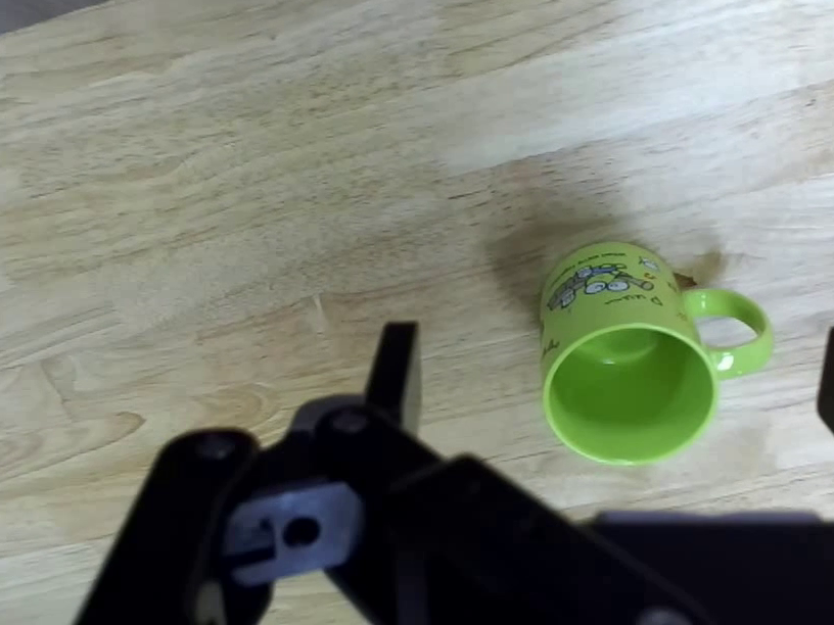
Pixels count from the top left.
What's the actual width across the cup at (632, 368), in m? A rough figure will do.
Maybe 0.10m.
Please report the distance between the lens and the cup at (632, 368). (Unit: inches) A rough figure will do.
It's about 17in away.
